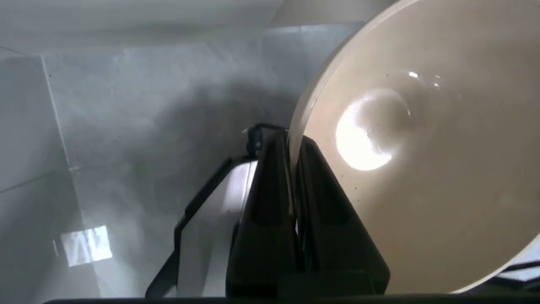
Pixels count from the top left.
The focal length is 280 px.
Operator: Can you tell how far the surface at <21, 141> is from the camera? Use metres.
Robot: 0.479 m
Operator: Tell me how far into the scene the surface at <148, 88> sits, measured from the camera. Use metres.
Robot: 0.585 m
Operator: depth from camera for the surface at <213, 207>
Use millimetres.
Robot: 441 mm
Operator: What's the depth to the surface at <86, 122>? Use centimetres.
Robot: 57.4 cm
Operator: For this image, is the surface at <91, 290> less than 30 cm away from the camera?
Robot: no
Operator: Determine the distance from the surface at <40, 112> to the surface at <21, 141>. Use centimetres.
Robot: 7.6 cm
